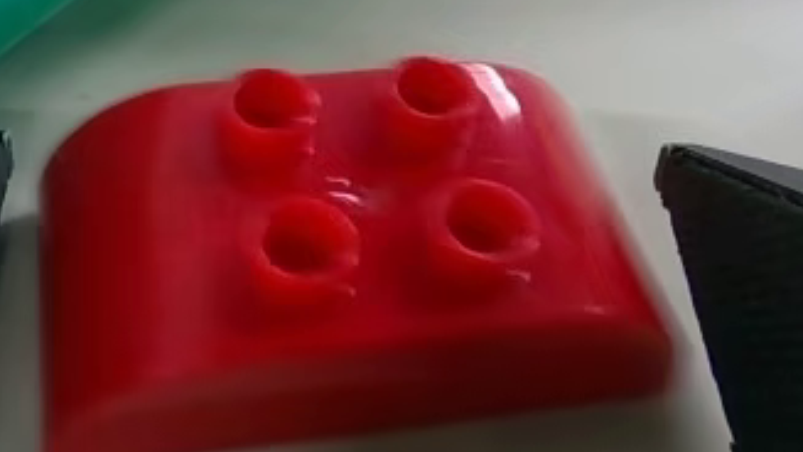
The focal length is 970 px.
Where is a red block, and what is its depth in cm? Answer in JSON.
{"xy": [283, 256], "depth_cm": 8.2}
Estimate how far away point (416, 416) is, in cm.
8.9
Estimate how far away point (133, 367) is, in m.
0.077
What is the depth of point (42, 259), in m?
0.093
